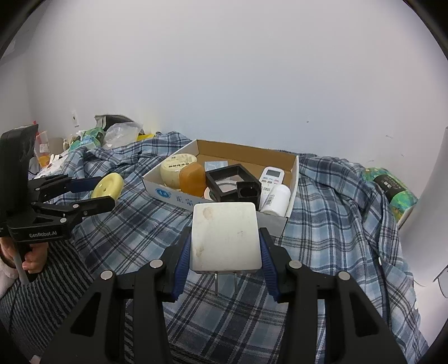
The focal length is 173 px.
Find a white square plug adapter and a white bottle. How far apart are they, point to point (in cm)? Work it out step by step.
White square plug adapter: pixel (225, 238), depth ≈ 10.6 cm
White bottle: pixel (276, 200), depth ≈ 20.9 cm
Offset across the image ≈ 6.7 cm
Depth offset = 20.9 − 10.6 = 10.3 cm
Distance = √(offset across the image² + depth offset²) = √(6.7² + 10.3²) = 12.3 cm
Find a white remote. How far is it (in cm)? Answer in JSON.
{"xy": [271, 177], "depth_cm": 30.1}
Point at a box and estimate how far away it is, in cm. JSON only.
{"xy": [168, 193], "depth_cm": 25.8}
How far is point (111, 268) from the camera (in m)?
0.173
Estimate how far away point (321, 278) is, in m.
0.064
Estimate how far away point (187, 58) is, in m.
0.365
